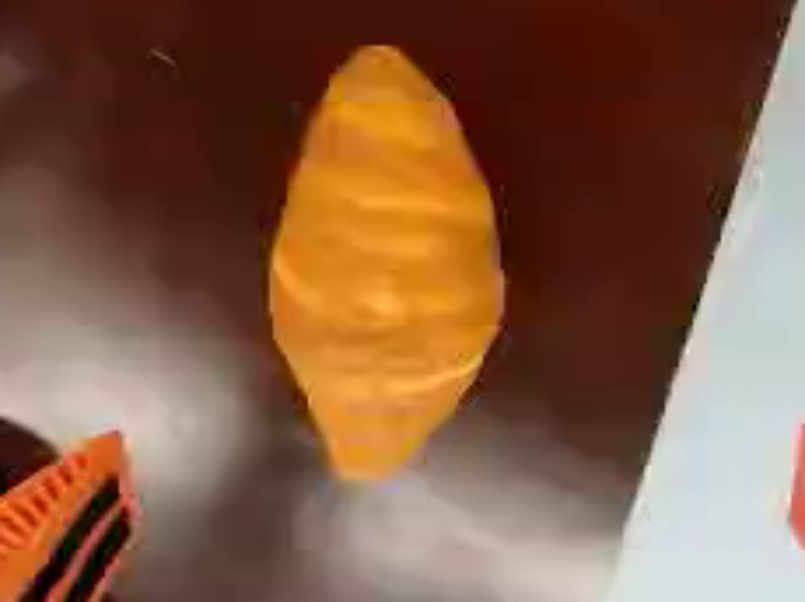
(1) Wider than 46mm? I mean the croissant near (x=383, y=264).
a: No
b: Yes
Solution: b: Yes
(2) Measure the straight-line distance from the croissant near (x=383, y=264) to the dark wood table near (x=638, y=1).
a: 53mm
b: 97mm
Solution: b: 97mm
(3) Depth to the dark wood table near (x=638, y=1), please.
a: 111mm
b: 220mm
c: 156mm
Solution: b: 220mm
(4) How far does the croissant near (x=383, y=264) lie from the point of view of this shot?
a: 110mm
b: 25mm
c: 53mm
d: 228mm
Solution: d: 228mm
